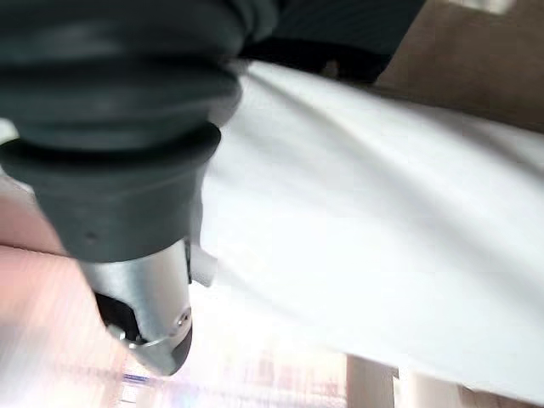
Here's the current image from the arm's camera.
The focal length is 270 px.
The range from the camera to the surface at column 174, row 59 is 13.1 cm.
